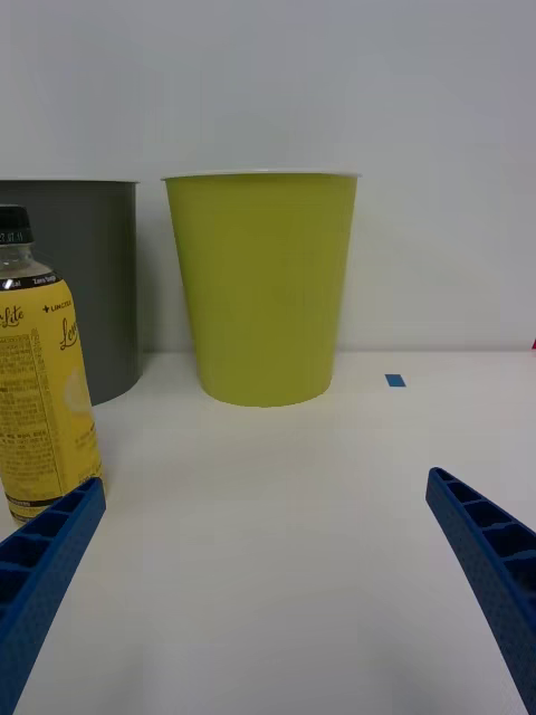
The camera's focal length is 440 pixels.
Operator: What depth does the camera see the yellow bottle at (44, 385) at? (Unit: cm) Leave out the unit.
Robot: 25.7
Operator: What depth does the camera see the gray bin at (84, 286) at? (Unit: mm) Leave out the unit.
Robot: 422
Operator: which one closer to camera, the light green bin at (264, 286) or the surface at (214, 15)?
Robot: light green bin at (264, 286)
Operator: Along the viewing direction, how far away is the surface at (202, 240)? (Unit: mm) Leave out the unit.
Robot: 408
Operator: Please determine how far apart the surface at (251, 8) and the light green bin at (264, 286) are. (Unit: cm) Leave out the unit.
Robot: 32.7
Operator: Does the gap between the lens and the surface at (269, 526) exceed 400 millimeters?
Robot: No.
